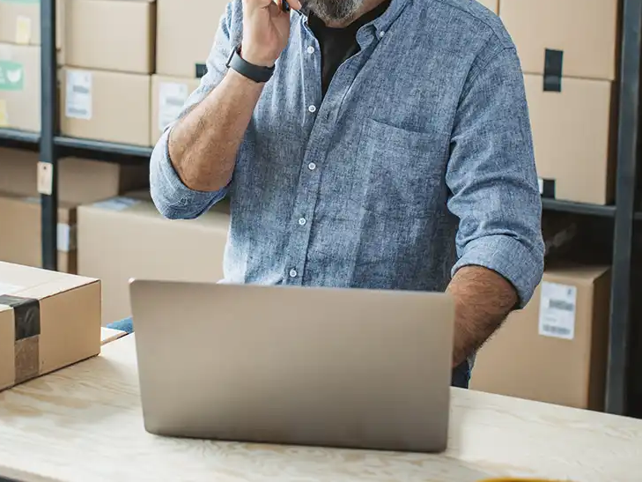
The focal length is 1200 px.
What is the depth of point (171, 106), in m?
3.293
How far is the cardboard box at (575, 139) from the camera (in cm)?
280.3
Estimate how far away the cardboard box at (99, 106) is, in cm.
340.8
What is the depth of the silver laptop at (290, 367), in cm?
131.3
